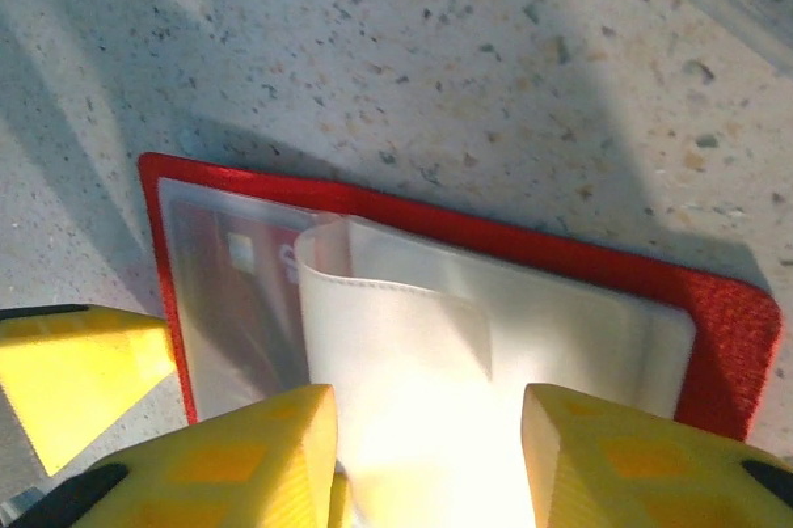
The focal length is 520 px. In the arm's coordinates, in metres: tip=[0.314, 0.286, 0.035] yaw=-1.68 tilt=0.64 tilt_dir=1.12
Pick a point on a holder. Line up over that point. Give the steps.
Holder: at (734, 320)
Where the gripper would land: (479, 366)
Offset right in the image ≈ 0.043 m
Offset up in the image ≈ 0.020 m
Image right, in the arm's axes = (cos(yaw), sin(yaw)) = (cos(-1.68), sin(-1.68)) = (-0.109, -0.994)
Image up, in the arm's axes = (-sin(yaw), cos(yaw)) = (0.994, -0.109)
Move = offset right × image right + offset up × image up = 0.043 × (-0.109, -0.994) + 0.020 × (0.994, -0.109) = (0.015, -0.045) m
New position = tip + move = (0.314, 0.286) + (0.015, -0.045) = (0.329, 0.241) m
Length of the move = √(0.015² + (-0.045)²) = 0.047 m
Lined up before the move (within 0.02 m)? 0.047 ≥ 0.02, so no
